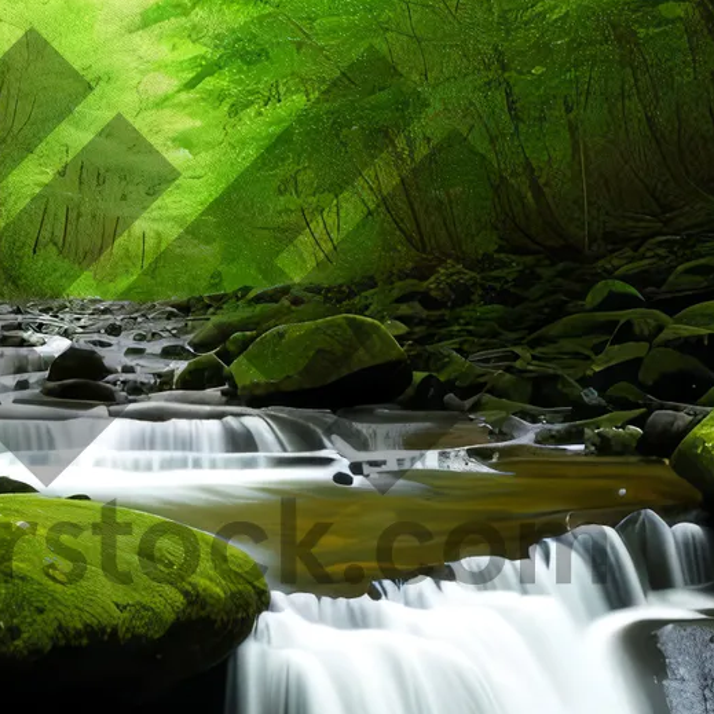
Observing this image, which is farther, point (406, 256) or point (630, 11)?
point (406, 256)

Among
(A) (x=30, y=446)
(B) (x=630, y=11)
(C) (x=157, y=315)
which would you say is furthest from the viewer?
(C) (x=157, y=315)

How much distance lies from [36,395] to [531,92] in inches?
247

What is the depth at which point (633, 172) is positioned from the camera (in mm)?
12502

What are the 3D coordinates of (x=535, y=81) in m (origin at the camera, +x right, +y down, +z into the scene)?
(1.82, -2.93, 9.56)

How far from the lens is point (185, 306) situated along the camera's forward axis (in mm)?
20577

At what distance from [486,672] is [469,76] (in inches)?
275

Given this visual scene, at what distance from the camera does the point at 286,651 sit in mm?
3570

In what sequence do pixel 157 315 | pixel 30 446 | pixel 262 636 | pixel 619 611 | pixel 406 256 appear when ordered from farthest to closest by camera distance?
pixel 157 315, pixel 406 256, pixel 30 446, pixel 619 611, pixel 262 636

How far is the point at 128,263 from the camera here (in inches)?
1193

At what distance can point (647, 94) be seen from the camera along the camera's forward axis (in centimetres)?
1182

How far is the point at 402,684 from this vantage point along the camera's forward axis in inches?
144

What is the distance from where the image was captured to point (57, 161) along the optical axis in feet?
72.0

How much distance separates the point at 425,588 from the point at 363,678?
662mm

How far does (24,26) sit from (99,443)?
14.4 metres

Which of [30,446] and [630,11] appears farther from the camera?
[630,11]

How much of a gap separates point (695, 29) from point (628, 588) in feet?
24.9

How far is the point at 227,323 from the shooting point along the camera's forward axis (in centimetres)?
1312

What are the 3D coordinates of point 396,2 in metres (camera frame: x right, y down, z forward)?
(0.41, -3.94, 9.69)

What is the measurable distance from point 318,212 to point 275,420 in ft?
28.3

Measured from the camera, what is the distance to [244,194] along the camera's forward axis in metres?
17.2

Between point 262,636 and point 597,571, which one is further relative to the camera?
point 597,571

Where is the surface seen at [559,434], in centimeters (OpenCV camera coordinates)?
(160, 60, 778)
